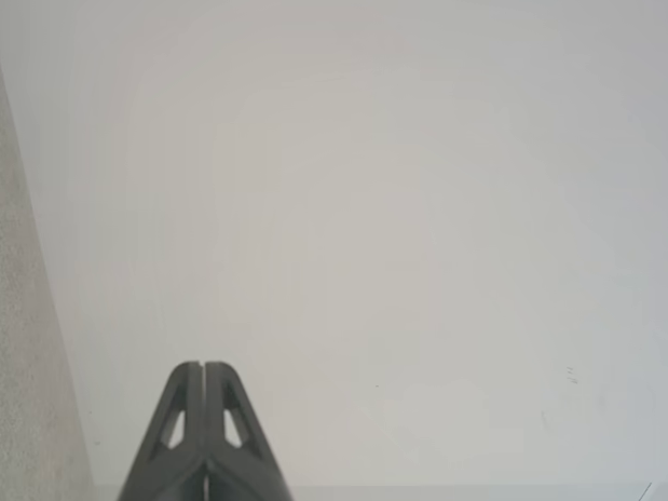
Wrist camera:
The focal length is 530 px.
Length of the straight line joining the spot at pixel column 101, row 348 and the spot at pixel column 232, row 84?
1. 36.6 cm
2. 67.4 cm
1
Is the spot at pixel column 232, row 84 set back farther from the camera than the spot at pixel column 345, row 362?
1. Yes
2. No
2
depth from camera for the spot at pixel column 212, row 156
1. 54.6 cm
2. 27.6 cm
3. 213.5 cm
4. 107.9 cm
1
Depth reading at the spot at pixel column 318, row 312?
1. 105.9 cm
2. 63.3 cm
2
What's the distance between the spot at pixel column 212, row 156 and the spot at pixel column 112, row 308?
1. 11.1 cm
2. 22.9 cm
2
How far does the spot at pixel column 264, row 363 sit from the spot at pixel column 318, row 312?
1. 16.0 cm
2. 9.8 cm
2
